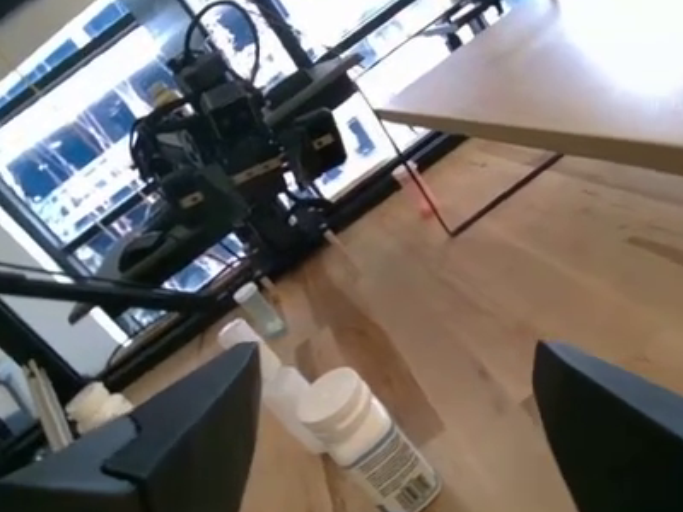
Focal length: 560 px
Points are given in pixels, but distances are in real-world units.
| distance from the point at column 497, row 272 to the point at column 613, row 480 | 38.3 cm. |
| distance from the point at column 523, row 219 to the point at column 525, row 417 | 22.8 cm. |
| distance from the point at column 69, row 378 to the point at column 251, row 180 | 40.6 cm. |
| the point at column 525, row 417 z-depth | 31.3 cm. |
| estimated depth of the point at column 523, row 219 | 49.5 cm. |
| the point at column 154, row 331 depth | 80.9 cm. |
